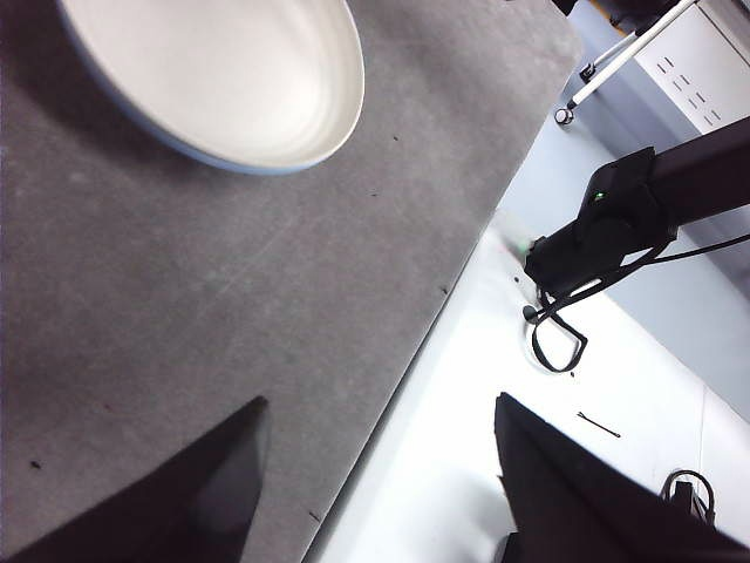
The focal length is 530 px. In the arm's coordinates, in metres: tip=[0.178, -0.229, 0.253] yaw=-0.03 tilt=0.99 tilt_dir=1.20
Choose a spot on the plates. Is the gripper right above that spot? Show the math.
Plates: at (224, 70)
Spot straight below the gripper: (197, 527)
Error right in the picture ~ -0.044 m (measured parallel to the ground, though from here the point appears right of the landing spot)
Error up in the picture ~ 0.304 m
Picture right, in the arm's axes = (cos(yaw), sin(yaw)) = (cos(-0.03), sin(-0.03)) = (1.000, -0.030)
Picture up, in the arm's axes = (-sin(yaw), cos(yaw)) = (0.030, 1.000)
Move = error right * picture right + error up * picture up = -0.044 * (1.000, -0.030) + 0.304 * (0.030, 1.000) = (-0.035, 0.305) m
Target = tip + move = (0.178, -0.229) + (-0.035, 0.305) = (0.143, 0.076) m
Length of the move = sqrt((-0.035)**2 + 0.305**2) = 0.307 m
Lined up (within 0.02 m)? 0.307 >= 0.02, so no
